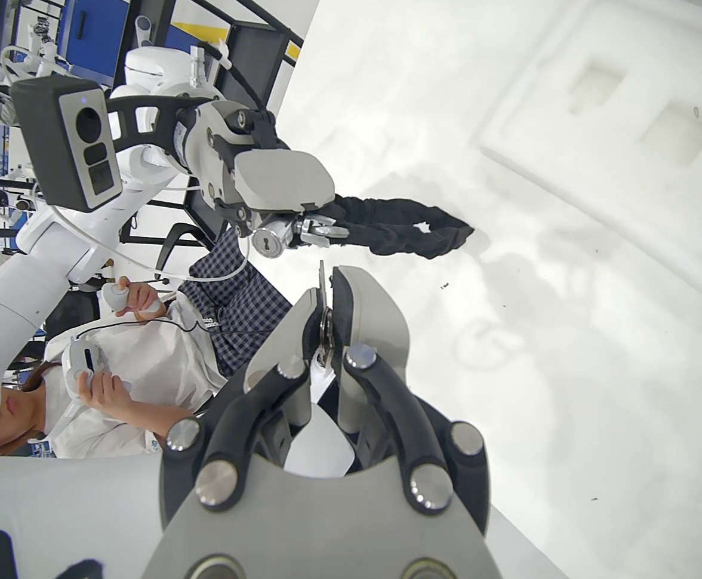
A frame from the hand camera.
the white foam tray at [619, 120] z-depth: 10.6 inches.
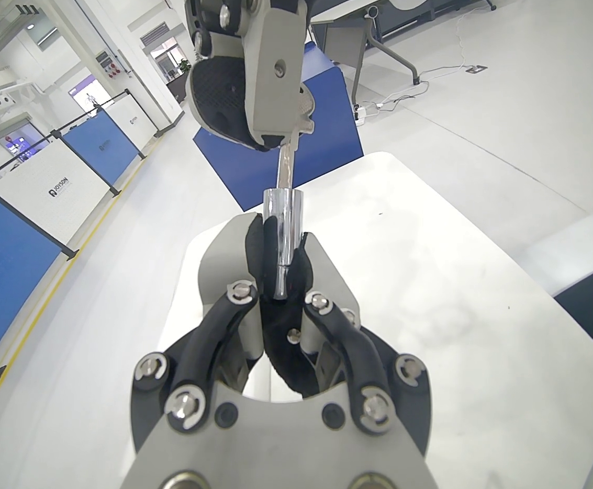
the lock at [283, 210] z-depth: 4.5 inches.
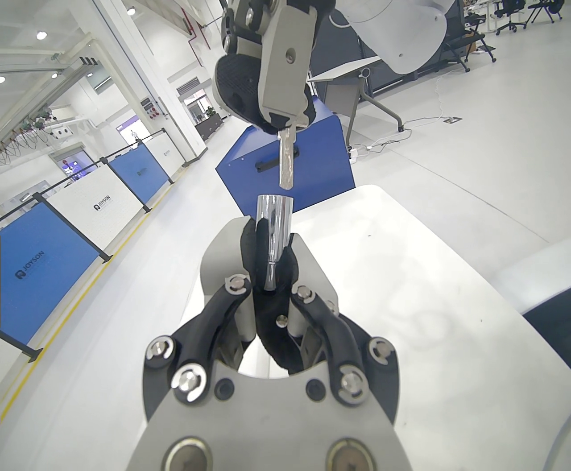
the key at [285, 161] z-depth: 4.9 inches.
